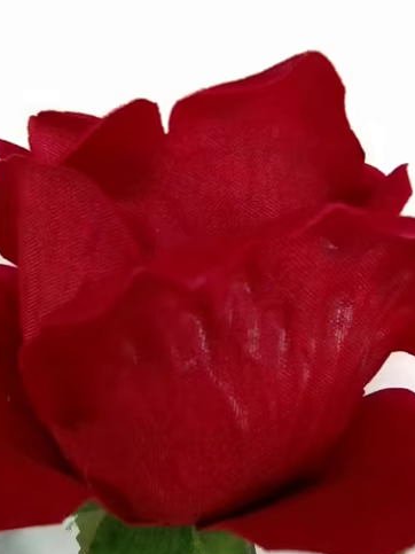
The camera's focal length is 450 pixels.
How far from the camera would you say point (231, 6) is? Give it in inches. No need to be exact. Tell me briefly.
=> The camera sees point (231, 6) at a depth of 5 in.
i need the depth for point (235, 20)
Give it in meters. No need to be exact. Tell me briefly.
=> Point (235, 20) is at a depth of 0.13 m.
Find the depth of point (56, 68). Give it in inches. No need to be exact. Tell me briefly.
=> In this image, the depth of point (56, 68) is roughly 5 in.
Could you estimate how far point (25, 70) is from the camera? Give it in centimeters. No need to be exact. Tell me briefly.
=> Relative to the camera, point (25, 70) sits at a depth of 13 cm.
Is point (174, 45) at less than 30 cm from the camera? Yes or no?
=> yes
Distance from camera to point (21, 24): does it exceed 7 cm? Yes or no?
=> yes
